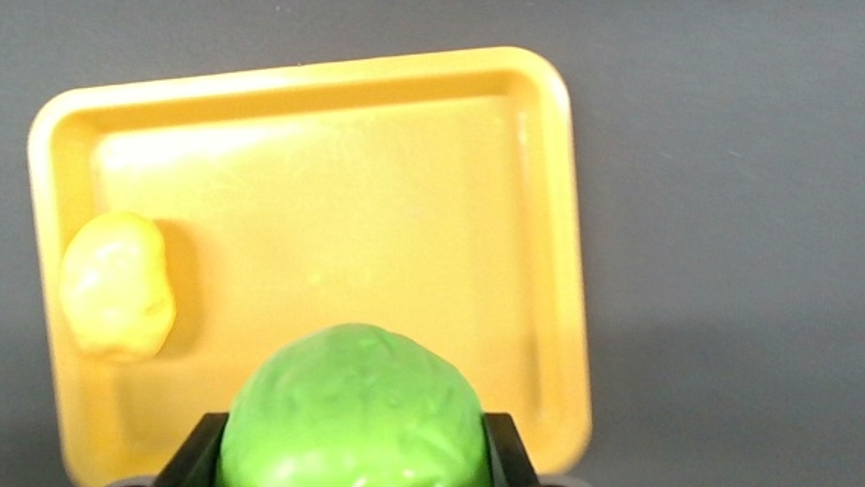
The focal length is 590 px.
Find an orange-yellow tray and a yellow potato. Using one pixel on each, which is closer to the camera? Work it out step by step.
Orange-yellow tray: at (390, 191), depth ≈ 37.9 cm
Yellow potato: at (114, 289), depth ≈ 34.2 cm
Compare the depths: 34.2 < 37.9
Closer to the camera: yellow potato
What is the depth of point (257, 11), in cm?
37.6
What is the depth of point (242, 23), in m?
0.38
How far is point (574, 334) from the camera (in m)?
0.36
